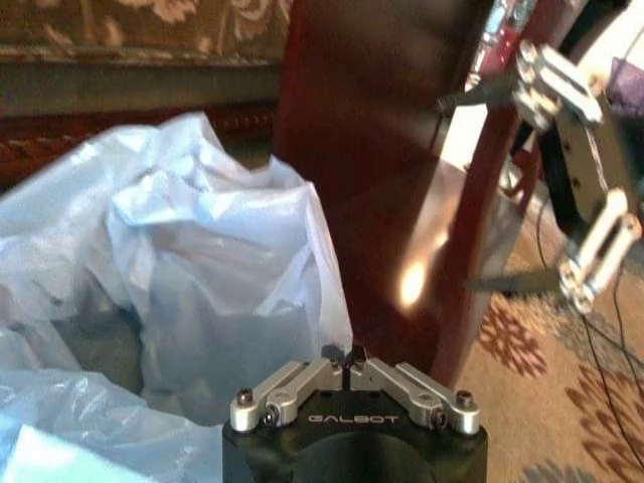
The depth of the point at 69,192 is 23.4 cm.
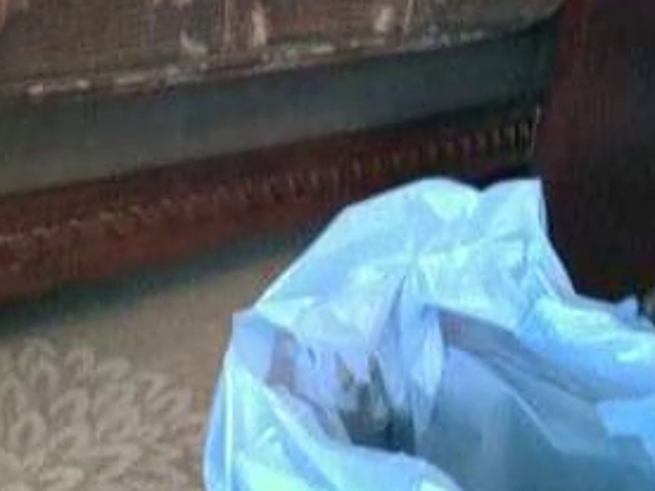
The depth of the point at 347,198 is 110.0 cm.
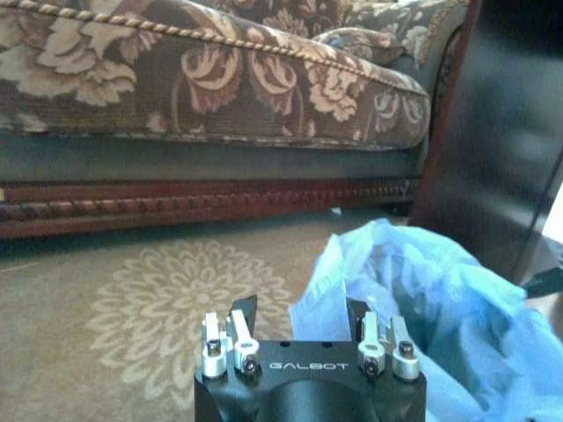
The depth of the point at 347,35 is 110.5 cm.
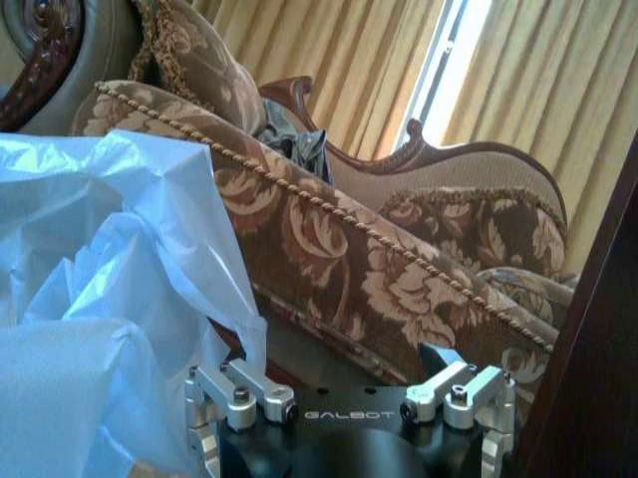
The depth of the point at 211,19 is 240.5 cm.
